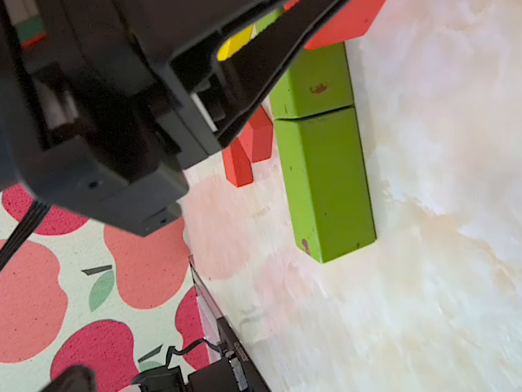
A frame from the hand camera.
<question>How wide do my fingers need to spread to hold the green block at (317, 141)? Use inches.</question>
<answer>1.4 inches</answer>
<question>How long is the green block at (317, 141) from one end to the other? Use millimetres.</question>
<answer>59 millimetres</answer>
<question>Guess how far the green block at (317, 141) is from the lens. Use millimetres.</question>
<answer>203 millimetres</answer>
